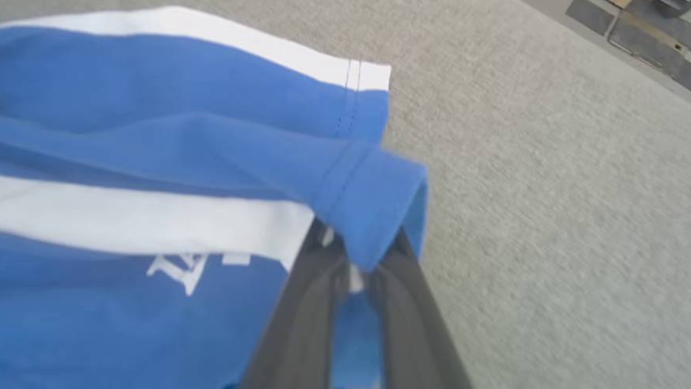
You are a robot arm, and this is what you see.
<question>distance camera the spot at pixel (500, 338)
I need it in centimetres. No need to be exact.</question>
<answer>Somewhere near 15 cm.</answer>
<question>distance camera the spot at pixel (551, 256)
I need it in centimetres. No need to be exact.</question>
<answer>Somewhere near 16 cm.</answer>
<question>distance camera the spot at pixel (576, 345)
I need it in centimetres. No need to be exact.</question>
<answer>Somewhere near 15 cm.</answer>
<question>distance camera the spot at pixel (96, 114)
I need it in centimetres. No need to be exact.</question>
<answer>Somewhere near 15 cm.</answer>
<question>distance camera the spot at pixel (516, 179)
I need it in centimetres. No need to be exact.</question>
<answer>Somewhere near 17 cm.</answer>
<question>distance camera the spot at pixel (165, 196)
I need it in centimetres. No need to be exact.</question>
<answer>Somewhere near 12 cm.</answer>
